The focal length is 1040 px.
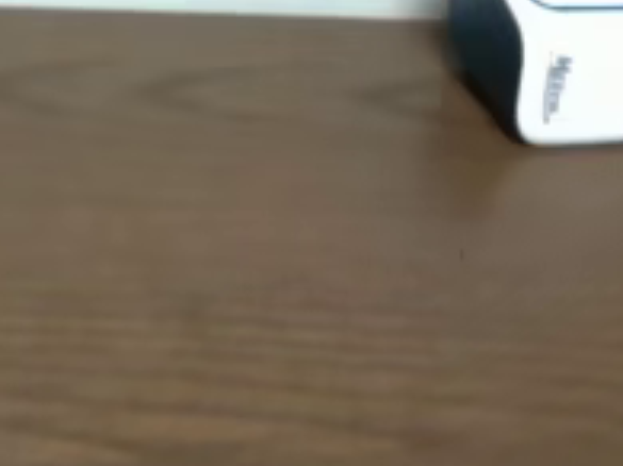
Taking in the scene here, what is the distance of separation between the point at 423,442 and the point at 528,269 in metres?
0.116

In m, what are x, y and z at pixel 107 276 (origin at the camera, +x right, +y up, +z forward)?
(-0.079, -0.017, 0.395)

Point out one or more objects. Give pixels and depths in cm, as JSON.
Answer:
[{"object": "small white box", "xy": [567, 20], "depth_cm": 49.7}]

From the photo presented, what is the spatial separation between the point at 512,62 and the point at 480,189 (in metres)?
0.071

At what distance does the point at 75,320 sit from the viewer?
371 millimetres

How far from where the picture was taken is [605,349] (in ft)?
1.297

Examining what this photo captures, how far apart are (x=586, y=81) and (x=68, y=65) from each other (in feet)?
0.853

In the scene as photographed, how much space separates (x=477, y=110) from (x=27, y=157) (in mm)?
232

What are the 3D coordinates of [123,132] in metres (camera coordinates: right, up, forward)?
(-0.090, 0.047, 0.485)

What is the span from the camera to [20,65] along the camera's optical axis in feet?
1.739

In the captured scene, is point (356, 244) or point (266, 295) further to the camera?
point (356, 244)

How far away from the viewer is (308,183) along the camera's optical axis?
0.469m

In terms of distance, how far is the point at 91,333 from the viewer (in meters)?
0.365

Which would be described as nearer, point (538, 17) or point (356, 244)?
point (356, 244)

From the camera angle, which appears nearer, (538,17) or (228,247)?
(228,247)

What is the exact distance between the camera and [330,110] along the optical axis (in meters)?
0.528

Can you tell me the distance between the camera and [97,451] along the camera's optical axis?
320 mm

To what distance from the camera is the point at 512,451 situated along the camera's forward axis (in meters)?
0.344
